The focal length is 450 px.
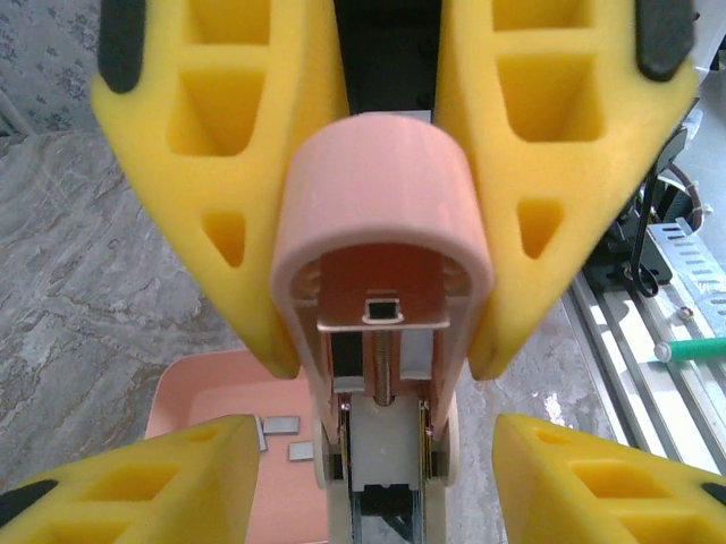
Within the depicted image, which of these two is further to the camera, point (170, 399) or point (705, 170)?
point (705, 170)

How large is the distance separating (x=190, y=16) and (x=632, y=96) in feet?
0.17

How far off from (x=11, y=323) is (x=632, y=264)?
1.872ft

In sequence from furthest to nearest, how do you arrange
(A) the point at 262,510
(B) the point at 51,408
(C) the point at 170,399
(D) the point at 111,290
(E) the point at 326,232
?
(D) the point at 111,290
(B) the point at 51,408
(C) the point at 170,399
(A) the point at 262,510
(E) the point at 326,232

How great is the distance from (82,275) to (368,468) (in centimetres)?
46.1

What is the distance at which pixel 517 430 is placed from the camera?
80mm

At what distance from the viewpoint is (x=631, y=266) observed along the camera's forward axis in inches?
15.17

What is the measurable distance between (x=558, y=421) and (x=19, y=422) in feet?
1.38

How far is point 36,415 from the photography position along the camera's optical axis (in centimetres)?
35.5

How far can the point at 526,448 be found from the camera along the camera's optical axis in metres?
0.07

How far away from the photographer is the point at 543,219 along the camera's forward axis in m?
0.05

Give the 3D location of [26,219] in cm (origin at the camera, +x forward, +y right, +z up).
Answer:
(50.7, -39.4, 6.2)

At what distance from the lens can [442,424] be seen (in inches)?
3.22

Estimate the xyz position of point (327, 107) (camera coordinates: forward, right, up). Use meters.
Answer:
(0.060, -0.006, 0.023)

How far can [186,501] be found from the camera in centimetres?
6.1

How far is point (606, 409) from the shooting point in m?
0.33

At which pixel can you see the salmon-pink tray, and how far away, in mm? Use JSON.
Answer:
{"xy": [216, 385], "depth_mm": 356}

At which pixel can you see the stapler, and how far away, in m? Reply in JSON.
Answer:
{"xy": [380, 181], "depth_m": 0.039}

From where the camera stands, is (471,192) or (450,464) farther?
(450,464)
